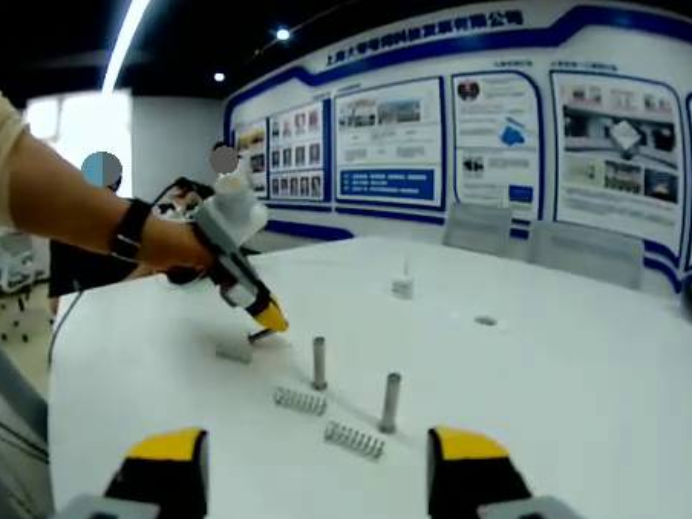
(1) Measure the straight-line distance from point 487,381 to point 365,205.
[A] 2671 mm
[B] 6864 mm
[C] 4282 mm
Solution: [A]
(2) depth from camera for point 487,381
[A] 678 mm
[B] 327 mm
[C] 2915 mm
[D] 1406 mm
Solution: [B]
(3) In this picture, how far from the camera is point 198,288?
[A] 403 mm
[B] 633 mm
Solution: [B]
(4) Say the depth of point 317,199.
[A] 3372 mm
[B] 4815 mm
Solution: [A]
